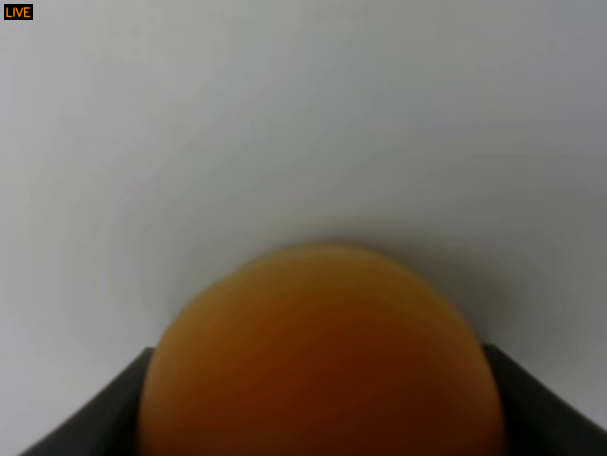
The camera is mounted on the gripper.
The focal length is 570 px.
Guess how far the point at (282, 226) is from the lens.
From the lens, the point at (282, 226) is about 11 centimetres away.

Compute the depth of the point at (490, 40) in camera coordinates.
Along the camera's viewing axis, the point at (490, 40) is 10 centimetres out.

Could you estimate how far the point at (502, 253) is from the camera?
From the viewpoint of this photo, the point at (502, 253) is 11 centimetres away.

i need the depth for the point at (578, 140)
Along the camera's viewing axis, the point at (578, 140) is 10 centimetres out.

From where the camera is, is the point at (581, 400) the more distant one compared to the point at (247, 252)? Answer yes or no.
No.

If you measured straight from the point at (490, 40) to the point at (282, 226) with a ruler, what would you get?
The distance separating the point at (490, 40) and the point at (282, 226) is roughly 5 centimetres.

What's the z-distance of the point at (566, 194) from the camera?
The camera sees the point at (566, 194) at a depth of 11 centimetres.

